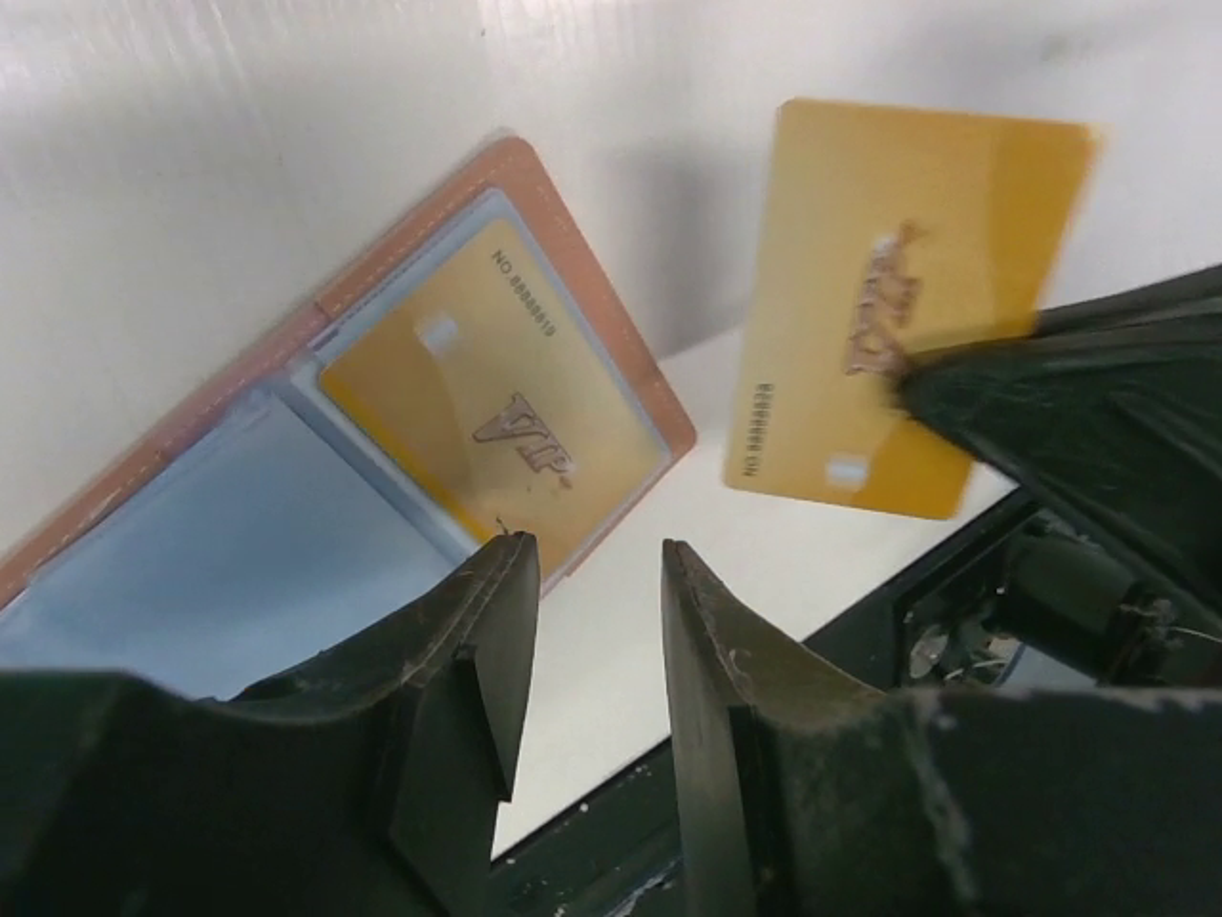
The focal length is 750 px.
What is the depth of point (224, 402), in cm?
14.9
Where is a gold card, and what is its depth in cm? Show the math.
Pixel: (478, 383)
Edge pixels: (424, 485), (589, 337)
Span in pixels = sqrt((589 - 424)^2 + (485 - 337)^2) = 222 px
Actual span: about 5.5 cm
Distance = focal length * actual span / span in pixels = 750 * 5.5 / 222 = 18.6 cm
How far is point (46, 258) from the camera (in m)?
0.13
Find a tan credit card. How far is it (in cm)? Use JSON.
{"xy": [913, 224], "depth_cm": 13.5}
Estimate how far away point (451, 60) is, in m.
0.15
